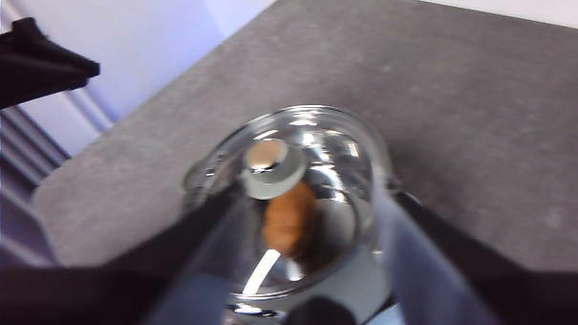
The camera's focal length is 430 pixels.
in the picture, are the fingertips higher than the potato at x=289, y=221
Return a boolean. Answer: True
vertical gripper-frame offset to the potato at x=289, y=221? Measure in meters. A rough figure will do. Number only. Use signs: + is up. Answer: -0.22
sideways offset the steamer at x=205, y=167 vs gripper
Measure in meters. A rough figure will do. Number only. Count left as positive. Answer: 0.13
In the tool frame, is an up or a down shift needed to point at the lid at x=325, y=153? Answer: down
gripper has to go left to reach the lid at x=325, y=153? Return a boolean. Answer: False
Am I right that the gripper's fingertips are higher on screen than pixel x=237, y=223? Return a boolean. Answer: True
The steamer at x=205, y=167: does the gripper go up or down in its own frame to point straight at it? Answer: down
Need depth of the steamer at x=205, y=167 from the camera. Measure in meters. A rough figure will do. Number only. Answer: 0.53
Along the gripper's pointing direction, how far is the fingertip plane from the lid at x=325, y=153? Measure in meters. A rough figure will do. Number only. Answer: 0.37
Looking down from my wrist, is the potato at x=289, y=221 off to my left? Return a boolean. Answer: True
